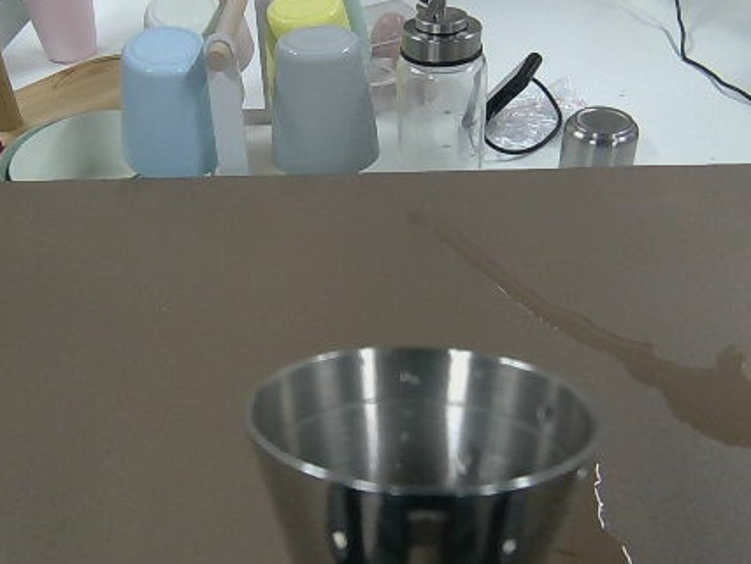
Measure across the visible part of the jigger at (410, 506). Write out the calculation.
Actual size ≈ 6.6 cm
Opposite edges: (274, 506), (565, 506)
Size in pixels = 565 − 274 = 291 px
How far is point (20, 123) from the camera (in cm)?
75.4
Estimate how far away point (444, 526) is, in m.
0.167
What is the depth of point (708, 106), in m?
0.751
